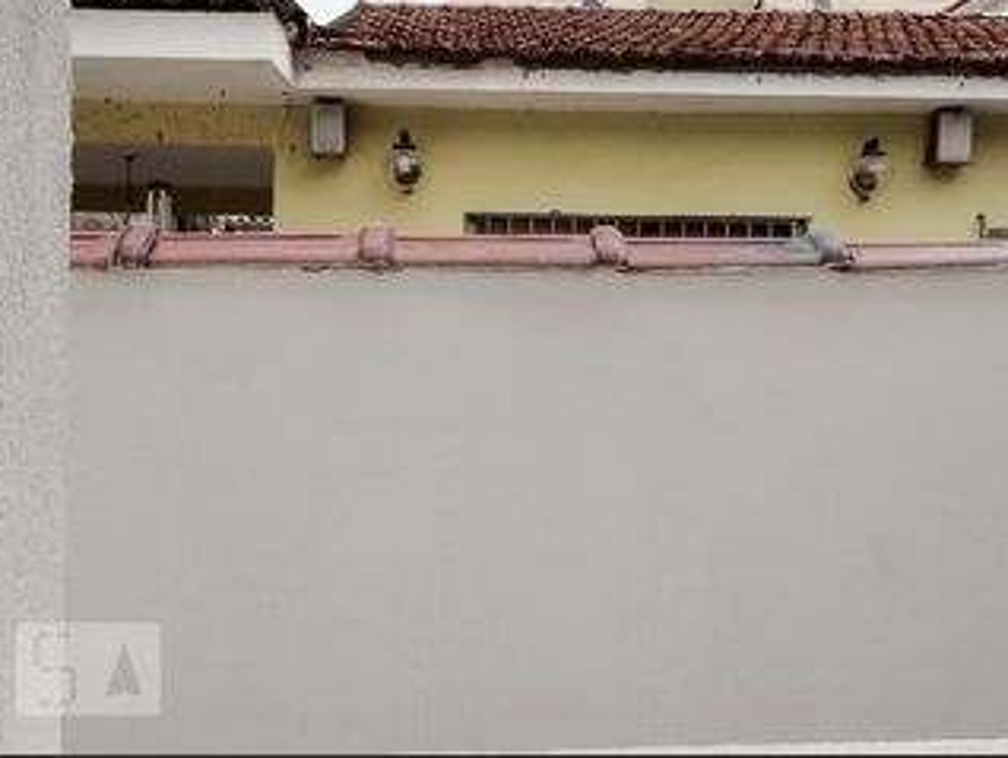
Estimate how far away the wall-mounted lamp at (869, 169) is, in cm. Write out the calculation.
Edge pixels: (881, 141), (857, 199)
Actual size ≈ 27.6 cm
Size in the image = √((881 − 857)² + (199 − 141)²) = 63 px
Focal length ≈ 1230 px
Distance = focal length × actual size ÷ size in the image = 1230 × 27.6 ÷ 63 = 538.9 cm
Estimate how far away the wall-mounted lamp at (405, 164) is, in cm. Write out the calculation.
Edge pixels: (405, 129), (405, 193)
Actual size ≈ 27.8 cm
Size in the image = 193 − 129 = 64 px
Distance = focal length × actual size ÷ size in the image = 1230 × 27.8 ÷ 64 = 534.3 cm
